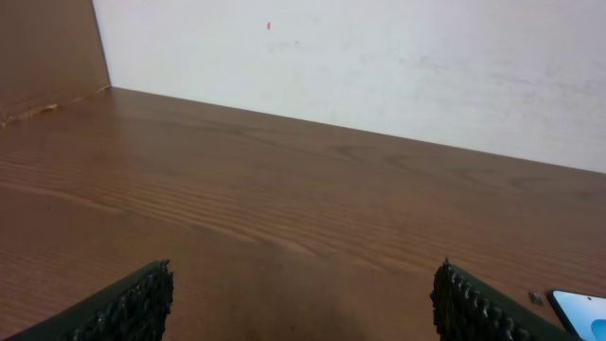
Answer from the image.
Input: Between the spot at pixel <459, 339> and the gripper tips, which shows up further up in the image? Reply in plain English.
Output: In the image, the gripper tips appear further up.
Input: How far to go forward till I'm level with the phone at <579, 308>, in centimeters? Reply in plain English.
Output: To be level with the phone at <579, 308>, the gripper must still advance 13.3 centimeters.
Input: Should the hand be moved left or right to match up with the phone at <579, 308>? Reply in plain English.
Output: To grasp the phone at <579, 308>, the jaws have to slide right.
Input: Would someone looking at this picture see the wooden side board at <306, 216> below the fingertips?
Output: No.
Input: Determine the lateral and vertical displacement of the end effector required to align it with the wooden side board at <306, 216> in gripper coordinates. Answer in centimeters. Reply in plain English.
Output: To line the gripper up with the wooden side board at <306, 216> in its own frame, it should move 0.1 centimeters to the right and 14.3 centimeters down.
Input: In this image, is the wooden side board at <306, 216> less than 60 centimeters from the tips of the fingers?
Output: Yes
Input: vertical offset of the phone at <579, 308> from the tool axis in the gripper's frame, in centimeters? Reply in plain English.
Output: The up/down move of the end effector in its own frame that lines it up with the phone at <579, 308> is 17.3 centimeters down.
